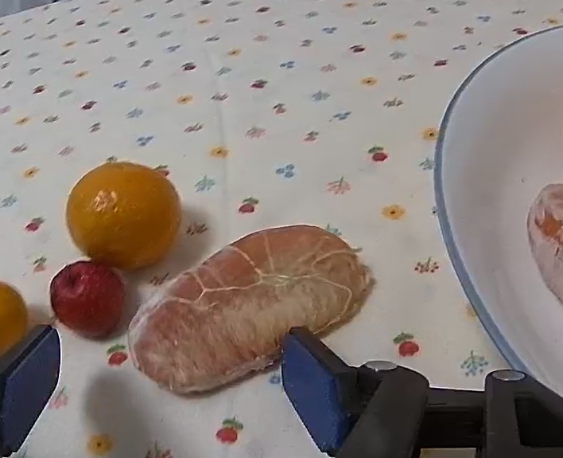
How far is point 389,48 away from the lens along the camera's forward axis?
28.8cm

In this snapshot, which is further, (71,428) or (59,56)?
(59,56)

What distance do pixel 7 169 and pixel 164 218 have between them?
116mm

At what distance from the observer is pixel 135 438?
0.156m

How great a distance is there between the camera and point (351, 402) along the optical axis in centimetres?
9.9

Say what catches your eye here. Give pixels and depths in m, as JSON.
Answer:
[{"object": "white plate", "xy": [494, 149], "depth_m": 0.185}, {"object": "small red fruit", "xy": [88, 296], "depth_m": 0.173}]

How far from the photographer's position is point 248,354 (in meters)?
0.161

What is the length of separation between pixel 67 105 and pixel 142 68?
0.046 metres

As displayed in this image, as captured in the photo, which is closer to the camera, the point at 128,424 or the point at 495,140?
the point at 128,424

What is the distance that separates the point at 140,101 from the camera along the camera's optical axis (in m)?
0.281

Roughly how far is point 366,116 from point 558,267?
4.49 inches

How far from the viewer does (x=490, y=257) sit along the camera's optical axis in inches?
6.06

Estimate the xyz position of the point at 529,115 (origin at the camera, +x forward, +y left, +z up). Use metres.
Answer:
(0.198, -0.090, 0.039)

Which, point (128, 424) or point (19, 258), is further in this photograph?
point (19, 258)

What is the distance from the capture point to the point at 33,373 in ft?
0.371

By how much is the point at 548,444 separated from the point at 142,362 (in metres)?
0.114

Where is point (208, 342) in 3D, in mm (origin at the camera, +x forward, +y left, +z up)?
(160, 19, -31)

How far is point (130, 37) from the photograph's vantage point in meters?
0.339
